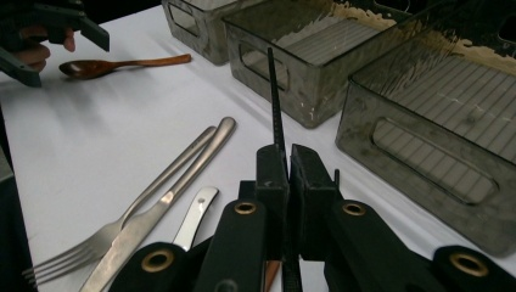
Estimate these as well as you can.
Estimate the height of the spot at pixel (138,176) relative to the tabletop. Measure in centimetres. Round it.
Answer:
0
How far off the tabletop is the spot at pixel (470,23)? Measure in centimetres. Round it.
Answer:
3
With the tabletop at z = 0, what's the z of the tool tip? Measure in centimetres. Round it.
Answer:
11
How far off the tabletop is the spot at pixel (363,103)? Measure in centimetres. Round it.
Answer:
6
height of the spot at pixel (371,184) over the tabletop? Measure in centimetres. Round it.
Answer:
0
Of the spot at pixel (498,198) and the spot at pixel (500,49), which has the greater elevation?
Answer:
spot at pixel (498,198)
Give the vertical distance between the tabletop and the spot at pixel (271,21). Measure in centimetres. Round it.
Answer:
5
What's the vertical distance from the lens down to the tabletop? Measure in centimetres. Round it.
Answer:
20
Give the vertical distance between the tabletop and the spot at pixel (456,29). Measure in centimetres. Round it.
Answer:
3
